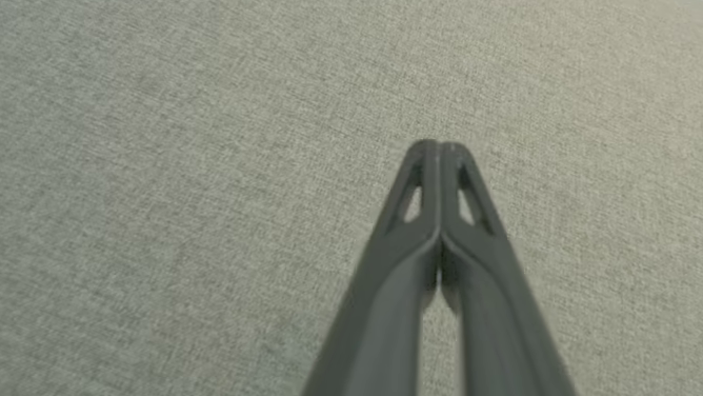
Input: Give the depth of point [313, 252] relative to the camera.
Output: Approximately 17 centimetres.
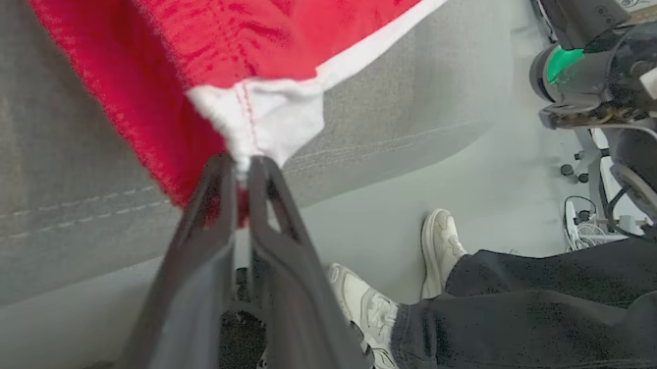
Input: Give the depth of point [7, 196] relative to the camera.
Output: Approximately 11 centimetres.
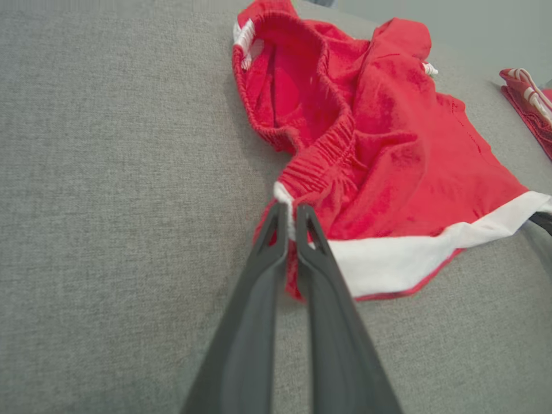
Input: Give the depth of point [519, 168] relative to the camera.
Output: Approximately 28 centimetres.
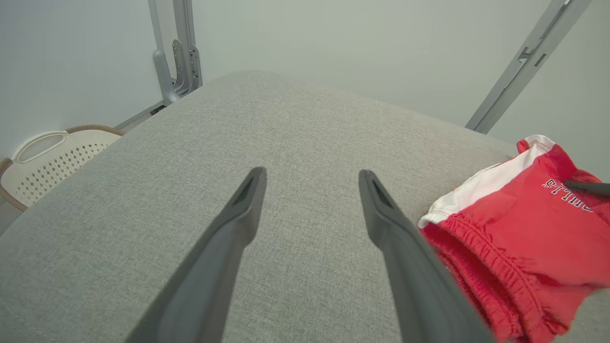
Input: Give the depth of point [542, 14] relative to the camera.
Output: Approximately 49 centimetres.
